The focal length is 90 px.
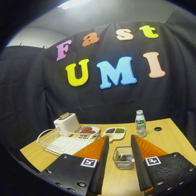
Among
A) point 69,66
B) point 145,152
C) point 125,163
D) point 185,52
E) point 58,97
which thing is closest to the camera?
point 145,152

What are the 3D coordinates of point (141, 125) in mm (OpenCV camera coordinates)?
(226, 170, 419)

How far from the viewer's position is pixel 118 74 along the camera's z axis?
2.517 feet

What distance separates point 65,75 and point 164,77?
3.410ft

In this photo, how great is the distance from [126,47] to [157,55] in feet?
1.003

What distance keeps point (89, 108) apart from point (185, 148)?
884 millimetres

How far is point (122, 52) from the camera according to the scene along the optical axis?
2.386 feet

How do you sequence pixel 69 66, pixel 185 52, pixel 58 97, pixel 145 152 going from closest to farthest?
1. pixel 145 152
2. pixel 185 52
3. pixel 69 66
4. pixel 58 97

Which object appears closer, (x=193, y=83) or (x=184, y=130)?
(x=193, y=83)

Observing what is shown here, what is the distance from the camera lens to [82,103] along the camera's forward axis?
0.942 meters

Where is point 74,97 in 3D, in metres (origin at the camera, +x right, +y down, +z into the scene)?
(-0.262, -0.014, 0.964)

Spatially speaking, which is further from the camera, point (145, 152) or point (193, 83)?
point (193, 83)

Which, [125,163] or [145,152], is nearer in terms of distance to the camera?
[145,152]

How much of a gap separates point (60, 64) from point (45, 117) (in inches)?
30.55

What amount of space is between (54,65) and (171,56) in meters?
1.357

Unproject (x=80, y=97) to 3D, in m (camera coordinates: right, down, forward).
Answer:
(-0.186, -0.013, 0.939)

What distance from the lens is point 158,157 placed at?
0.051 metres

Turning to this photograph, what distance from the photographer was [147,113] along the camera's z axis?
712 mm

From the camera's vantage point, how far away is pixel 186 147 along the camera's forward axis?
191 millimetres

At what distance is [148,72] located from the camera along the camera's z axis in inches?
26.12

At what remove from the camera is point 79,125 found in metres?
0.803

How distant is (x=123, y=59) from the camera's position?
73.1 centimetres

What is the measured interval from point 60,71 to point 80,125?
0.751m
